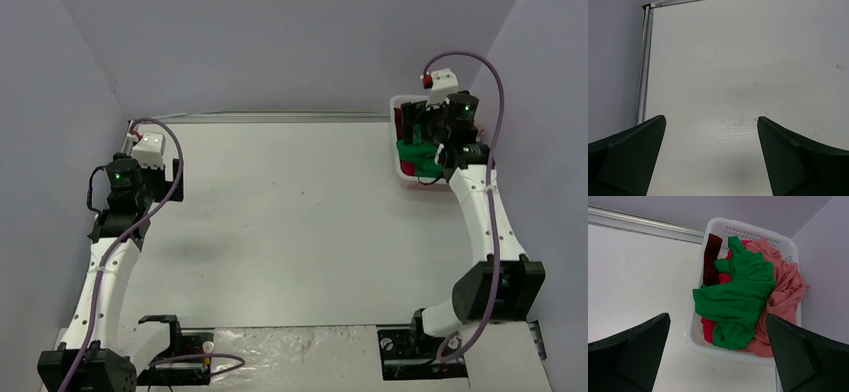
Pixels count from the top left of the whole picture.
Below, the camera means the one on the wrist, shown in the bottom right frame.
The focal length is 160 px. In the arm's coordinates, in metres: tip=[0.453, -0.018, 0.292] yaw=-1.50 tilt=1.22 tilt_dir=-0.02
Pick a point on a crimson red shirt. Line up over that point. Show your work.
Crimson red shirt: pixel (709, 329)
Spot straight below the gripper: (695, 336)
Offset right in the picture ≈ 0.034 m
Offset up in the picture ≈ 0.019 m
Picture right, in the arm's axes = (cos(yaw), sin(yaw)) = (cos(-1.50), sin(-1.50)) = (0.071, -0.997)
Picture up, in the arm's axes = (-sin(yaw), cos(yaw)) = (0.997, 0.071)
Move = offset right · picture right + offset up · picture up = 0.034 · (0.071, -0.997) + 0.019 · (0.997, 0.071) = (0.021, -0.033) m
New position = tip + move = (0.453, -0.018) + (0.021, -0.033) = (0.474, -0.051) m
Length of the move = √(0.021² + (-0.033)²) = 0.039 m
Lined up before the move (within 0.02 m)? 0.039 ≥ 0.02, so no
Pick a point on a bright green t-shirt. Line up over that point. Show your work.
Bright green t-shirt: pixel (741, 294)
Spot straight below the gripper: (695, 336)
Offset right in the picture ≈ 0.080 m
Offset up in the picture ≈ 0.076 m
Picture right, in the arm's axes = (cos(yaw), sin(yaw)) = (cos(-1.50), sin(-1.50)) = (0.071, -0.997)
Picture up, in the arm's axes = (-sin(yaw), cos(yaw)) = (0.997, 0.071)
Move = offset right · picture right + offset up · picture up = 0.080 · (0.071, -0.997) + 0.076 · (0.997, 0.071) = (0.081, -0.074) m
New position = tip + move = (0.453, -0.018) + (0.081, -0.074) = (0.534, -0.092) m
Length of the move = √(0.081² + (-0.074)²) = 0.110 m
Lined up before the move (within 0.02 m)? 0.110 ≥ 0.02, so no
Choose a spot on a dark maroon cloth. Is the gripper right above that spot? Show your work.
Dark maroon cloth: pixel (711, 257)
Spot straight below the gripper: (695, 336)
Offset right in the picture ≈ 0.032 m
Offset up in the picture ≈ 0.190 m
Picture right, in the arm's axes = (cos(yaw), sin(yaw)) = (cos(-1.50), sin(-1.50)) = (0.071, -0.997)
Picture up, in the arm's axes = (-sin(yaw), cos(yaw)) = (0.997, 0.071)
Move = offset right · picture right + offset up · picture up = 0.032 · (0.071, -0.997) + 0.190 · (0.997, 0.071) = (0.192, -0.018) m
New position = tip + move = (0.453, -0.018) + (0.192, -0.018) = (0.645, -0.036) m
Length of the move = √(0.192² + (-0.018)²) = 0.193 m
Lined up (within 0.02 m)? 0.193 ≥ 0.02, so no
